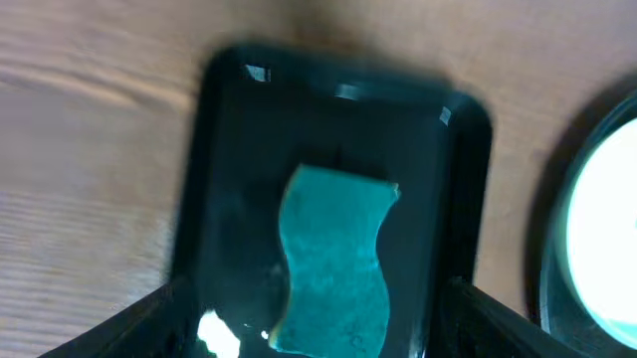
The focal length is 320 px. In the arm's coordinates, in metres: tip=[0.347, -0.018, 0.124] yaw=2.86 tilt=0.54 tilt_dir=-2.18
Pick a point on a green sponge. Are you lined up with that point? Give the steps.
Green sponge: at (336, 204)
Going straight down, the gripper lands at: (287, 244)
Offset right in the image ≈ 0.029 m
Offset up in the image ≈ 0.024 m
Image right, in the arm's axes = (cos(yaw), sin(yaw)) = (cos(2.86), sin(2.86)) = (-0.961, 0.278)
Image up, in the arm's axes = (-sin(yaw), cos(yaw)) = (-0.278, -0.961)
Move = offset right × image right + offset up × image up = 0.029 × (-0.961, 0.278) + 0.024 × (-0.278, -0.961) = (-0.035, -0.015) m
Goal = tip + move = (0.347, -0.018) + (-0.035, -0.015) = (0.312, -0.033) m
Length of the move = √((-0.035)² + (-0.015)²) = 0.038 m
Lined up (within 0.02 m)? 0.038 ≥ 0.02, so no
